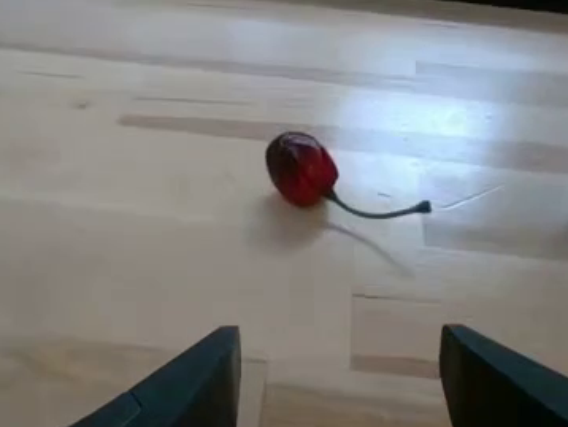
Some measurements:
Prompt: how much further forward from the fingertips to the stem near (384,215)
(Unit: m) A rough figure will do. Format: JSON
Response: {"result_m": 0.07}

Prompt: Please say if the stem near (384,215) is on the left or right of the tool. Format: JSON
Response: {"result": "right"}

